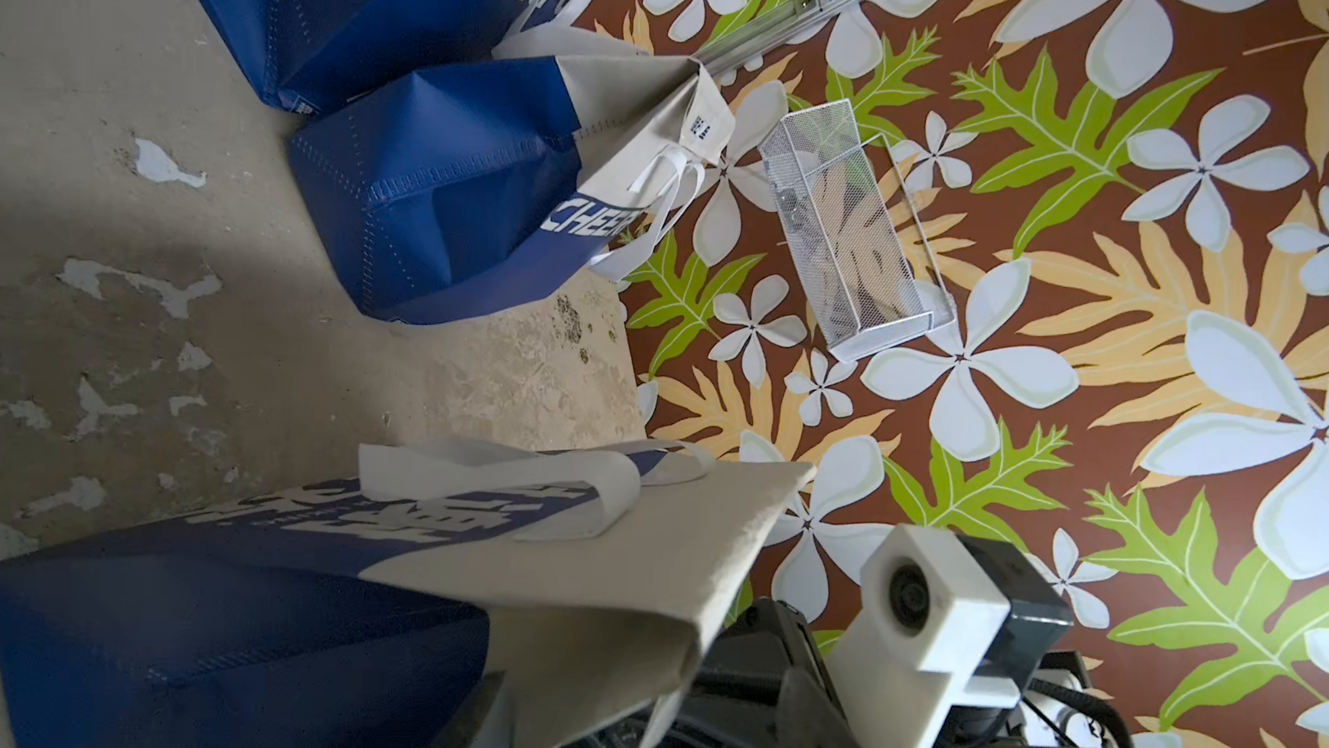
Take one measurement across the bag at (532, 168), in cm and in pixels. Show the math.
Physical span ≈ 27.4 cm
Edge pixels: (323, 244), (722, 101)
Span in pixels = √((722 - 323)² + (244 - 101)²) = 424 px
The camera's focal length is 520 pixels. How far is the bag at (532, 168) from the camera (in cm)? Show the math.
Distance = focal length × physical span / span in pixels = 520 × 27.4 / 424 = 33.6 cm
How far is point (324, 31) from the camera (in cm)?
30.5
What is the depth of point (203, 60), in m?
0.301
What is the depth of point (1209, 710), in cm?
53.1
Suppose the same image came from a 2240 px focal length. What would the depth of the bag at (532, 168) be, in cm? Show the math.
Distance = focal length × physical span / span in pixels = 2240 × 27.4 / 424 = 144.8 cm
